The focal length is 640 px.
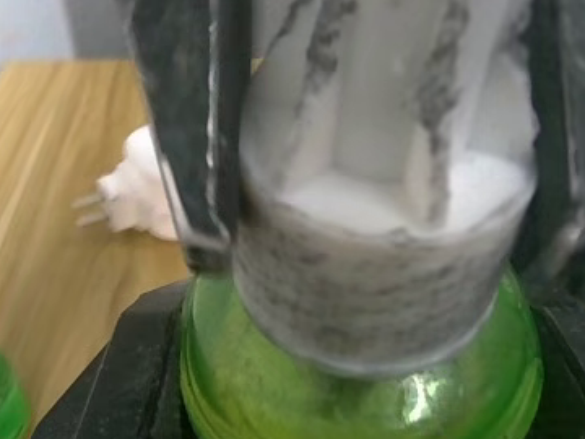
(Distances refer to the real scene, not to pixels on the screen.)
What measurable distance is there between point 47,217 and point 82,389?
0.312 m

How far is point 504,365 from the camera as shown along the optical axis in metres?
0.065

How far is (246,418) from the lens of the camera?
0.062 metres

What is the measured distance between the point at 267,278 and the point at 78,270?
290 mm

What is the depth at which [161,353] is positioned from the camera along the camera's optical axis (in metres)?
0.067

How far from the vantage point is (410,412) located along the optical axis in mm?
59

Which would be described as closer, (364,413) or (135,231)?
(364,413)

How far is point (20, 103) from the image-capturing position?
445 millimetres

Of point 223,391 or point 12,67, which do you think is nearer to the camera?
point 223,391

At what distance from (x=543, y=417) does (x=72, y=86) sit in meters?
0.449

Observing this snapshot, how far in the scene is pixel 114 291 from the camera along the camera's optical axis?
312 mm

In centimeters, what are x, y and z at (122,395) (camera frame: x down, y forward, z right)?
(1.8, 6.3, -1.7)

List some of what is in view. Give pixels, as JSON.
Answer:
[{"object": "whitish ribbed cap", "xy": [381, 254]}]

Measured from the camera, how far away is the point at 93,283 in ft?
1.039

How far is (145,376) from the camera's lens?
0.211 ft

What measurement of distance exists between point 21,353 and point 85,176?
13.2cm

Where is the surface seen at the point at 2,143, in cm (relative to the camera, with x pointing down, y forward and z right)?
(-4.8, 40.7, -18.5)
